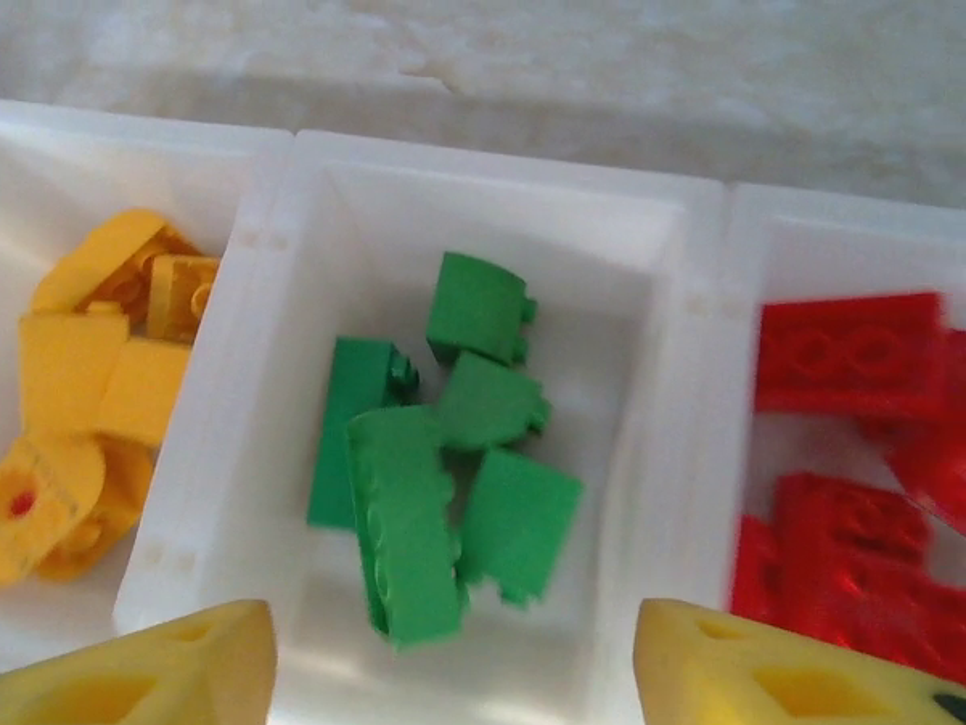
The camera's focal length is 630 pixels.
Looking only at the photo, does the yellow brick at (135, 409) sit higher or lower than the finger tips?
The yellow brick at (135, 409) is higher in the photo.

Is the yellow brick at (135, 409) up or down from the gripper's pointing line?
In the end effector's frame, the vertical direction toward the yellow brick at (135, 409) is down.

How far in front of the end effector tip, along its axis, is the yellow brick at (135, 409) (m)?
The gripper's remaining advance to be level with the yellow brick at (135, 409) is 0.113 m.

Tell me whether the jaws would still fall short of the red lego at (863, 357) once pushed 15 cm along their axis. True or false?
false

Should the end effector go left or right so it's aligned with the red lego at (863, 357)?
To line up with the red lego at (863, 357), the gripper must shift right.

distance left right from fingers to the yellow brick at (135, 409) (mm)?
To be in line with the yellow brick at (135, 409), the fingertips should slide 102 mm left.

